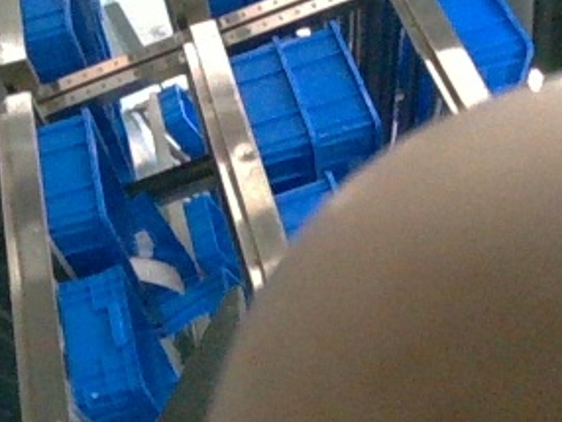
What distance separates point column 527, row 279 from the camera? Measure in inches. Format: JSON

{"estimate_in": 2.5}

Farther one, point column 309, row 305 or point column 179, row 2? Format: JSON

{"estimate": "point column 179, row 2"}

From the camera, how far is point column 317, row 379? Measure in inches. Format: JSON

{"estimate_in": 2.7}

